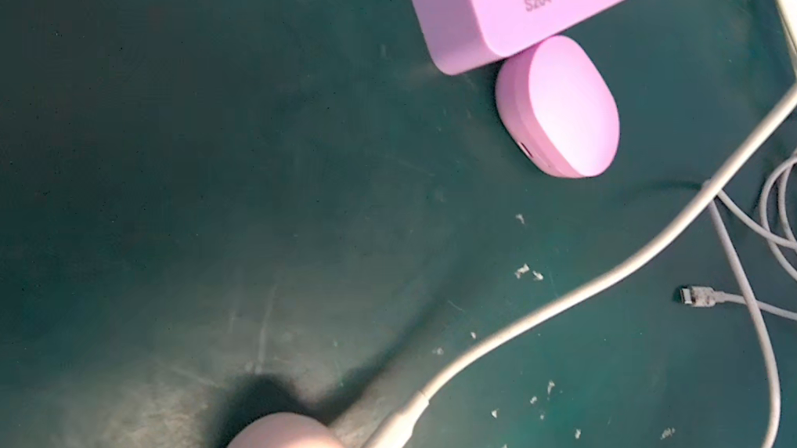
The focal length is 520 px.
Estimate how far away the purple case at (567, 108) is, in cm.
22.4
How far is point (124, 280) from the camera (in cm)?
14.4
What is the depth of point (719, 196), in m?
0.32
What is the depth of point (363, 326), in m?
0.18
